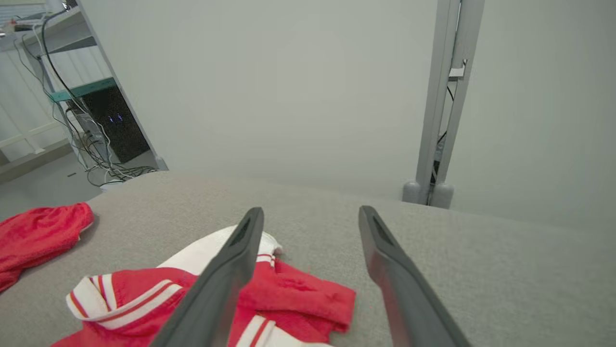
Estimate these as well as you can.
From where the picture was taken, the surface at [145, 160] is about 143 cm away.
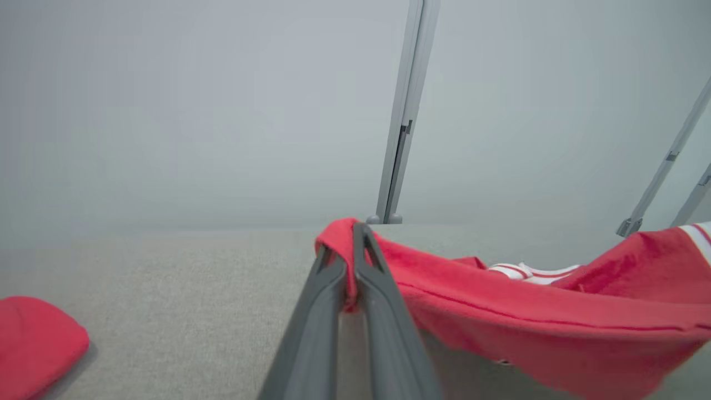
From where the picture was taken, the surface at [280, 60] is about 53 cm away.
